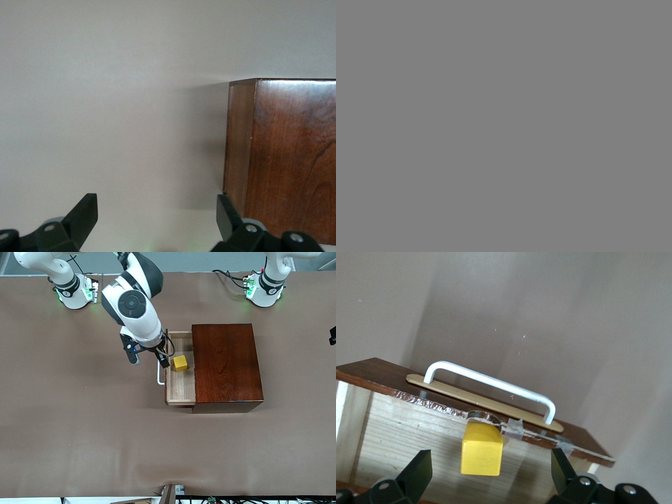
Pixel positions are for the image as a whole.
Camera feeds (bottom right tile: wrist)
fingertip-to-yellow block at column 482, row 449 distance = 0.08 m
